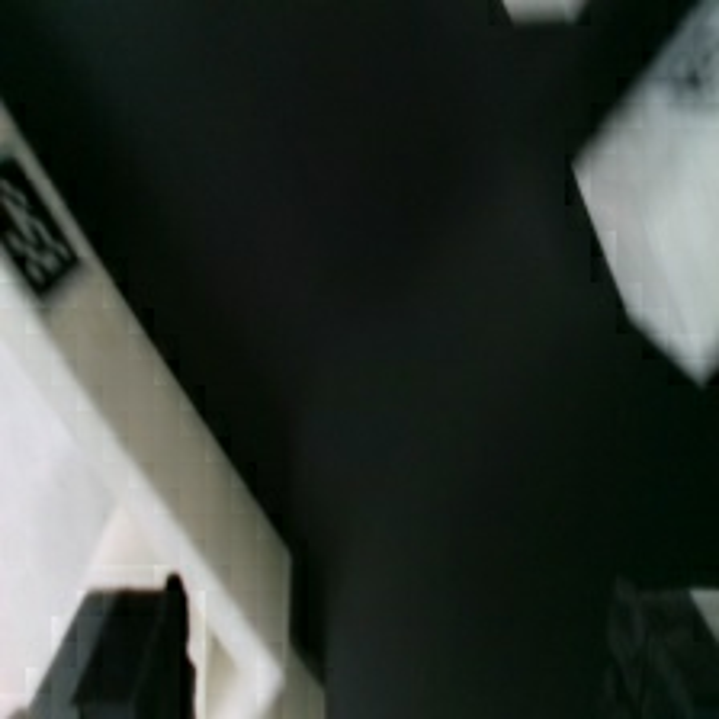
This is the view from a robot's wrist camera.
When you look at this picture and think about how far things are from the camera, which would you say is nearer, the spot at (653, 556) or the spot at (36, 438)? The spot at (36, 438)
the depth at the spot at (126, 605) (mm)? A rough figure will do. 76 mm
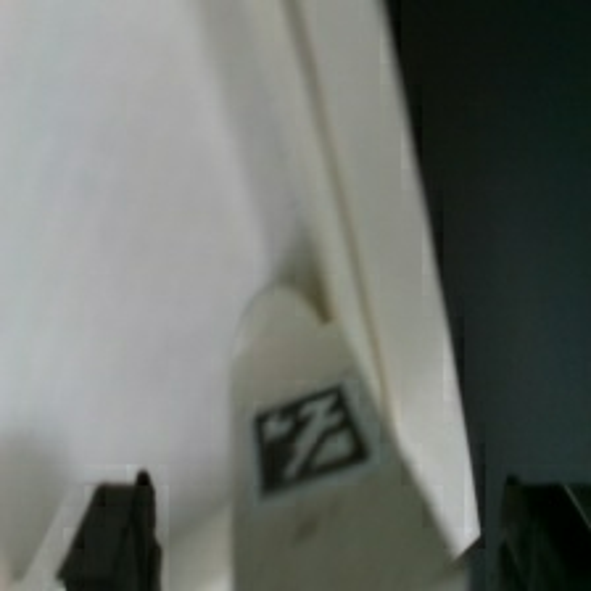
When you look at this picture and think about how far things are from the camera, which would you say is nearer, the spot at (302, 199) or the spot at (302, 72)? The spot at (302, 72)
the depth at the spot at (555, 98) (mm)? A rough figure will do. 149 mm
